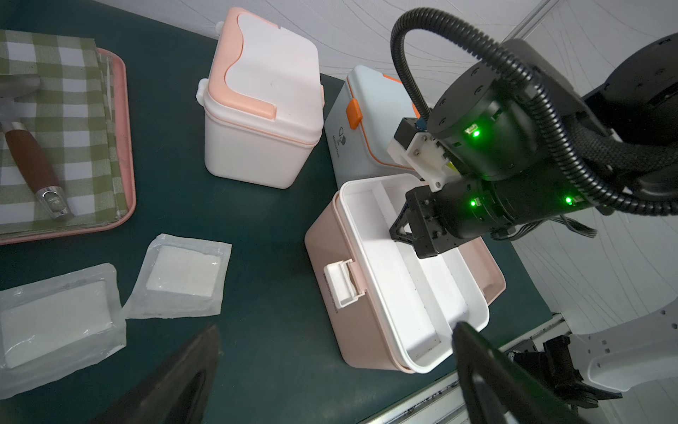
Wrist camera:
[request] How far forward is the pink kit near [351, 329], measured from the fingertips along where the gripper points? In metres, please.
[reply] About 0.147 metres, forward only.
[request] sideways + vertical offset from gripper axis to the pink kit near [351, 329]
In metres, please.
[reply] You'd move 0.022 metres to the right and 0.187 metres down.
